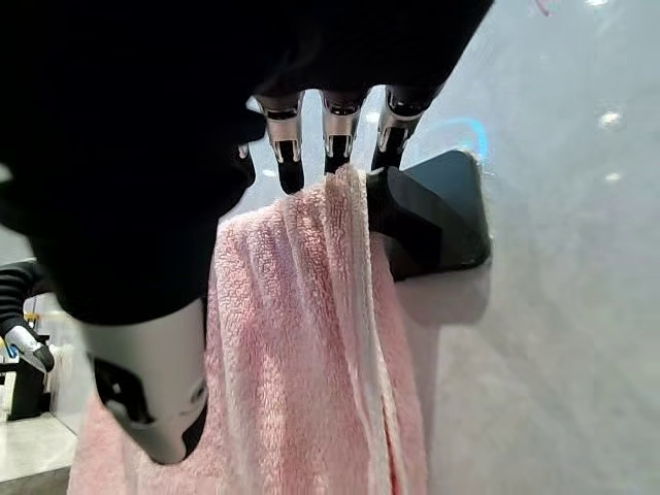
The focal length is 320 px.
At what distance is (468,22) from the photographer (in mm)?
87

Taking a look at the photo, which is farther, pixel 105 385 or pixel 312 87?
pixel 312 87

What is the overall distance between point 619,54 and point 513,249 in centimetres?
11.9

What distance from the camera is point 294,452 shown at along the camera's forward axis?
17.7cm

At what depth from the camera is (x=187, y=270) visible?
0.07m

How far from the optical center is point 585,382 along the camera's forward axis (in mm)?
158

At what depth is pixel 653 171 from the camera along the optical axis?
15.7 cm

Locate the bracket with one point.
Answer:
[433, 211]

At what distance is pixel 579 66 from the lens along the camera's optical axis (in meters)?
0.19

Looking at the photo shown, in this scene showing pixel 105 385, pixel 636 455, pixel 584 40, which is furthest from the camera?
pixel 584 40

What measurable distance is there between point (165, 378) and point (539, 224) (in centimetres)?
20.4

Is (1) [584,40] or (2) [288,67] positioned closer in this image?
(2) [288,67]

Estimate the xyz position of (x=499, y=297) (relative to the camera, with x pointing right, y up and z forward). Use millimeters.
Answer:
(110, -21, 192)

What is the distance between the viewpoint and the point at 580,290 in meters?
0.17

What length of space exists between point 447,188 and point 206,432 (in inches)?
8.55

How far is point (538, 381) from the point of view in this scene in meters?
0.17

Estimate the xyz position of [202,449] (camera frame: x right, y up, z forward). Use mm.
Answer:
(-67, -114, 198)

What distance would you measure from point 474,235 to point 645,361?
0.10 m
